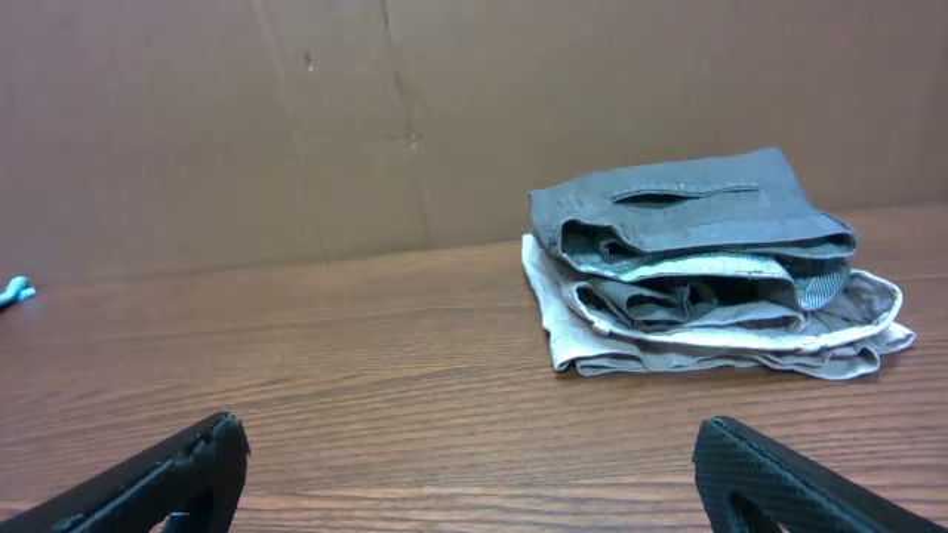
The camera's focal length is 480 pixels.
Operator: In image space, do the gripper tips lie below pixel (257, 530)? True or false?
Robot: False
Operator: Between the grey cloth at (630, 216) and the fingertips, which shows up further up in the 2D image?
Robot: The grey cloth at (630, 216)
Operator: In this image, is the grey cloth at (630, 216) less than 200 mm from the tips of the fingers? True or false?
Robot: False
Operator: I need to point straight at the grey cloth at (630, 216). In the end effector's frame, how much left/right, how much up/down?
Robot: Right 137 mm, down 65 mm
